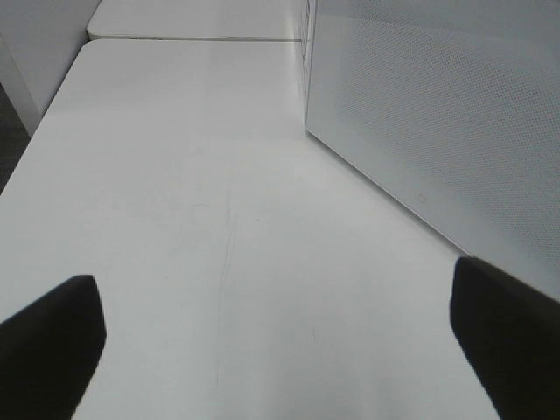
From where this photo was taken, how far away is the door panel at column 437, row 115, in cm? ~37.7cm
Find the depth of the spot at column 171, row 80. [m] ~0.636m
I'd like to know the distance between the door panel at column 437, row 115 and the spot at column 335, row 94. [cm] ~12.8cm
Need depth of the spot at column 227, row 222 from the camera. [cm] ~46.1cm
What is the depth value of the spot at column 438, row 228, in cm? ~45.1cm
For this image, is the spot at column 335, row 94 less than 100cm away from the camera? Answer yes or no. yes
